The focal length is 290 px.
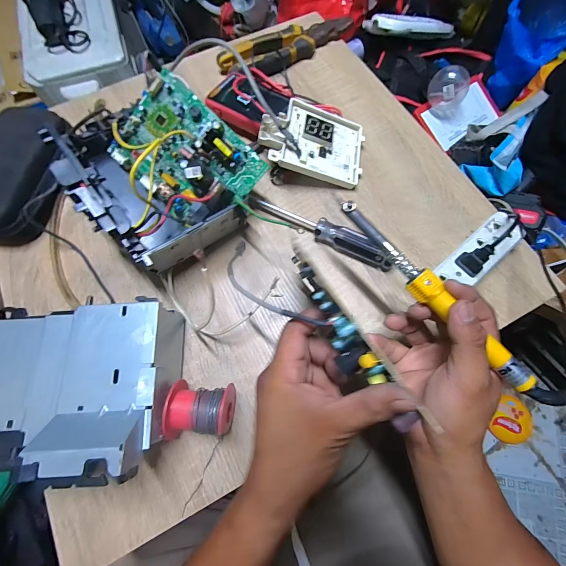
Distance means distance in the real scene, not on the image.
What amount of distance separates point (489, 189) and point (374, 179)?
1.507 feet

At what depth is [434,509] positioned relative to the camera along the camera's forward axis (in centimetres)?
25.9

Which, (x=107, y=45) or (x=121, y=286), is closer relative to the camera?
(x=121, y=286)

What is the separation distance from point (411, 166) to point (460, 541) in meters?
0.423

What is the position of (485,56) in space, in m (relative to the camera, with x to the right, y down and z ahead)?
(0.556, -0.619, 0.794)

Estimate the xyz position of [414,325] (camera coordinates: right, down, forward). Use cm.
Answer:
(13.0, 4.3, 28.0)

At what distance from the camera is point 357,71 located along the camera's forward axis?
0.458m

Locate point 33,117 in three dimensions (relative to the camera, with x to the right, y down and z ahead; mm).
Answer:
(-314, -208, 386)

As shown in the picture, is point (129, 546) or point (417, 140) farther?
point (417, 140)

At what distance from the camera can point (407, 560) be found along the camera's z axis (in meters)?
0.335

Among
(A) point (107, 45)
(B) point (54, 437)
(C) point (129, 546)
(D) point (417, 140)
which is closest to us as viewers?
(B) point (54, 437)

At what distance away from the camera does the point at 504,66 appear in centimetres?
75.2

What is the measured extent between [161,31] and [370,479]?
1874 millimetres

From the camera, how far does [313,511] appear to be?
1.276 ft

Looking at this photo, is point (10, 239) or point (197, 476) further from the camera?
point (10, 239)

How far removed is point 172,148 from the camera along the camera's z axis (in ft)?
1.136

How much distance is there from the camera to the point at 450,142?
0.765 meters

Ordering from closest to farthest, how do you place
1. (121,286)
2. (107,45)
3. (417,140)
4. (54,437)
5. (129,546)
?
(54,437) < (129,546) < (121,286) < (417,140) < (107,45)

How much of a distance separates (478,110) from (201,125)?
2.681 ft

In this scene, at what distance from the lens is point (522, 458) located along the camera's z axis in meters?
0.893

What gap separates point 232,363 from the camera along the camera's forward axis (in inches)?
12.67

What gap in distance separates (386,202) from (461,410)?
10.42 inches

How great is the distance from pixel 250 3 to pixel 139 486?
122.1 centimetres
